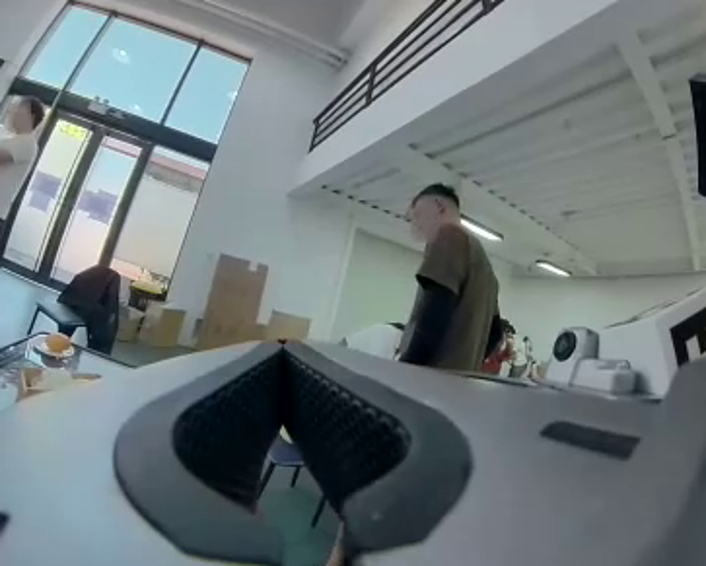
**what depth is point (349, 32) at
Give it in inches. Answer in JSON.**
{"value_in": 135.1}

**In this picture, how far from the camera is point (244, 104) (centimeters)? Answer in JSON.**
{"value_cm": 350.9}

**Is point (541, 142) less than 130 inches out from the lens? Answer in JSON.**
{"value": true}

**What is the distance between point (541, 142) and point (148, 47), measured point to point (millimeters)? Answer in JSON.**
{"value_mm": 5328}

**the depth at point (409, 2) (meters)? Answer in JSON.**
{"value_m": 2.531}

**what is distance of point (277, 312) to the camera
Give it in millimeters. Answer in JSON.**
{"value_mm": 4037}

